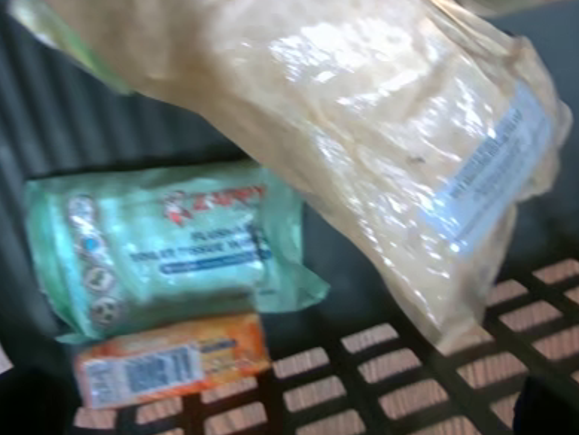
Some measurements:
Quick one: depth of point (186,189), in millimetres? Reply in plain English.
That's 209 mm.

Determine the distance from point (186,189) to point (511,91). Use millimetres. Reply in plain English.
Approximately 146 mm.

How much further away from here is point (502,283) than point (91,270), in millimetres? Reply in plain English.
Point (502,283) is 47 mm farther back.

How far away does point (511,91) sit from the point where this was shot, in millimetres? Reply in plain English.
Depth: 209 mm.

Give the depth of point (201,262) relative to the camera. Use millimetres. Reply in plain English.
About 216 mm.

